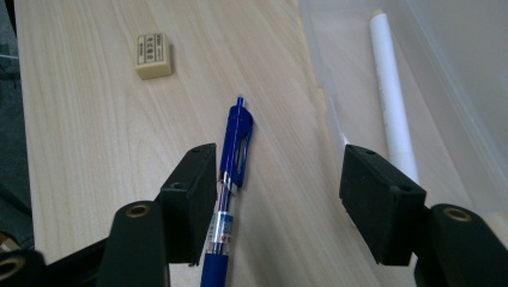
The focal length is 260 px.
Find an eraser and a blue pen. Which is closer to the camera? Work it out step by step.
Eraser: at (153, 55), depth ≈ 18.0 cm
Blue pen: at (240, 121), depth ≈ 15.8 cm
Compare the depths: 15.8 < 18.0
Closer: blue pen
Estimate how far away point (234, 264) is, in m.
0.133
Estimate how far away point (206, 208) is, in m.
0.086
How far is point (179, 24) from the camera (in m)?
0.211
